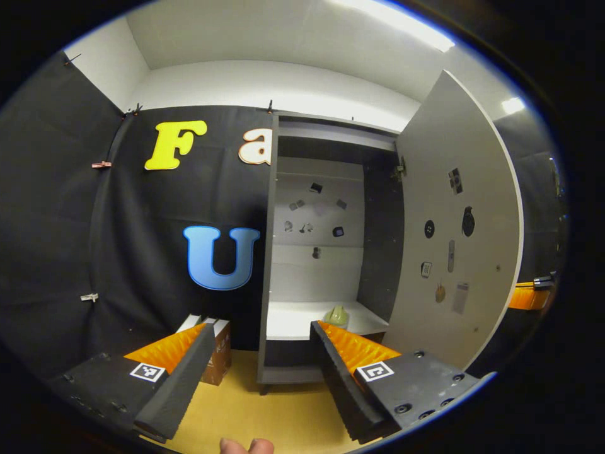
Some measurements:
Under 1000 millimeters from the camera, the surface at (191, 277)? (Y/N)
Y.

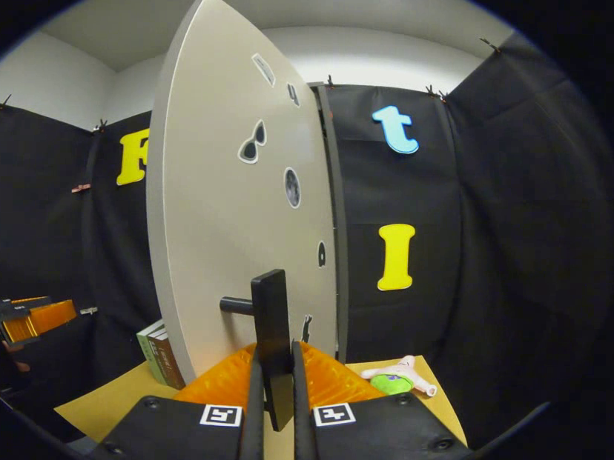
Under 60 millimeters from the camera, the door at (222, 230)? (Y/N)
N.

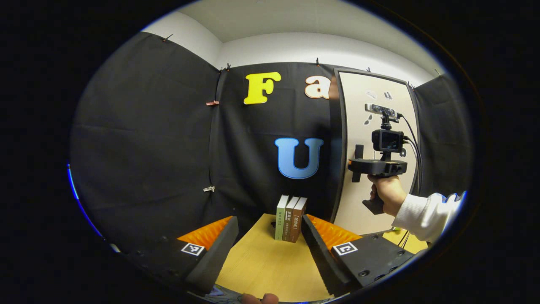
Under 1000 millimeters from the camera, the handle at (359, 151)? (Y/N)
Y.

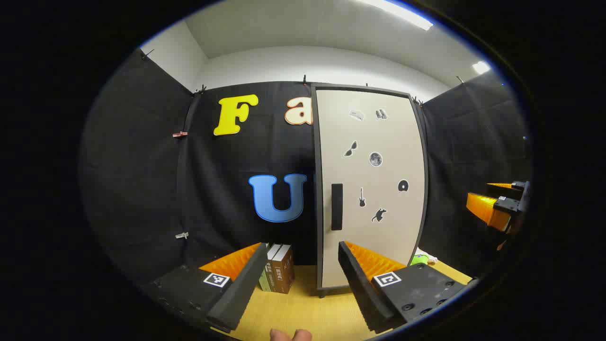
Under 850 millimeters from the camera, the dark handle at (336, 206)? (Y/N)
Y.

